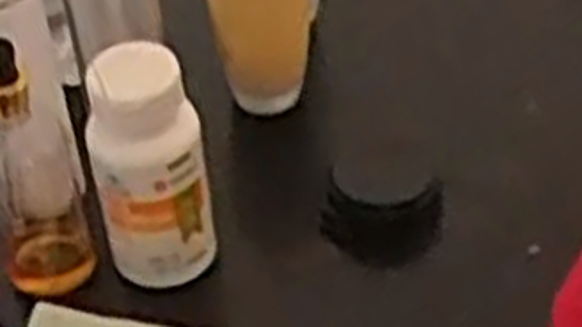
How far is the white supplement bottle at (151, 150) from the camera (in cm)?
60.8
